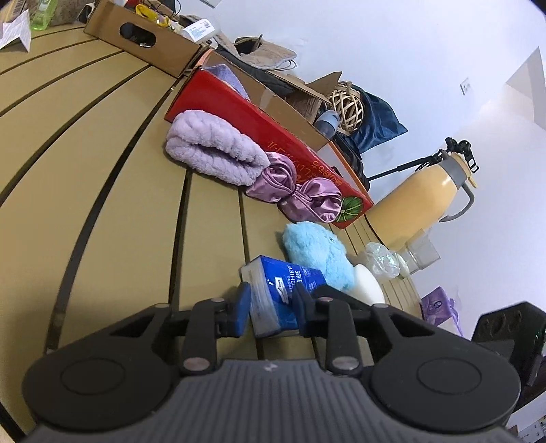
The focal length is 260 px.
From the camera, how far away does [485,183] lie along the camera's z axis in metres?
1.401

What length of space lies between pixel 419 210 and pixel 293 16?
0.821 meters

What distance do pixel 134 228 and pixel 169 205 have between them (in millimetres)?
39

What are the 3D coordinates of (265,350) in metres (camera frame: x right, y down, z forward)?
(-0.004, 0.077, 0.147)

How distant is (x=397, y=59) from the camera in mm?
860

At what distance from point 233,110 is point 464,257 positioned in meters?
1.888

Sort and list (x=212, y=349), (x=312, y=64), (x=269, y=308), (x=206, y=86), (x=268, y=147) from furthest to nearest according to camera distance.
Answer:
1. (x=312, y=64)
2. (x=268, y=147)
3. (x=206, y=86)
4. (x=269, y=308)
5. (x=212, y=349)

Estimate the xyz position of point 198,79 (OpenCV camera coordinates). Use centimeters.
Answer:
(-7.3, -14.6, 21.4)

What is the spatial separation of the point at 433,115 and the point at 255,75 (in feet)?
3.762

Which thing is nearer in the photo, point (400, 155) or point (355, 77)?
point (355, 77)

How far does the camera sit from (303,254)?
0.719 feet

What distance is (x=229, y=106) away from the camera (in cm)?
24.0

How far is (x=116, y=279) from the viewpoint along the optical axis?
111mm

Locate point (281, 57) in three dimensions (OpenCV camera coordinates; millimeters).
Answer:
(25, -462, 579)

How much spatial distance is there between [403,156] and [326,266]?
131.3 cm

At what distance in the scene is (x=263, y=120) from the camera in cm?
25.7

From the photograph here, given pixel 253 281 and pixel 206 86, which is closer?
pixel 253 281

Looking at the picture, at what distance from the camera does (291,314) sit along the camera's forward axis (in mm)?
147

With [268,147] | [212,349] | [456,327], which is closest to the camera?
[212,349]

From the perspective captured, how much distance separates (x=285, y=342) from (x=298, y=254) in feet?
0.264

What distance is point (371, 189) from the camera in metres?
1.354

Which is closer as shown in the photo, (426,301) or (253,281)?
(253,281)

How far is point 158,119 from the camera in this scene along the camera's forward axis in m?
0.233
